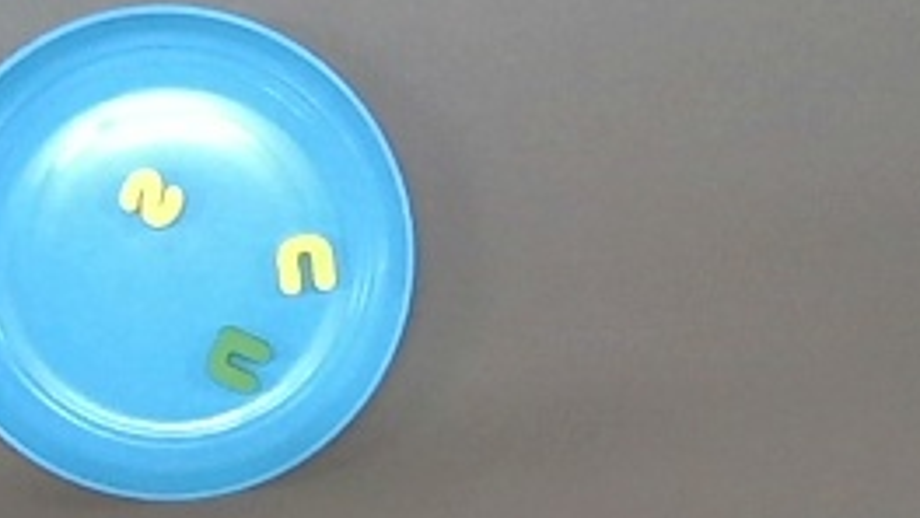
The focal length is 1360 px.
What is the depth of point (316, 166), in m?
0.555
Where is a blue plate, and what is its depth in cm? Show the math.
Position in the image: (169, 222)
Edge pixels: (167, 8), (167, 498)
Size in the image = 498 - 8 = 490 px
Actual size ≈ 19.5 cm
Depth = focal length × actual size / size in the image = 1360 × 19.5 / 490 = 54.1 cm
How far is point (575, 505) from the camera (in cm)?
59.8
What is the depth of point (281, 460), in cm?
55.9
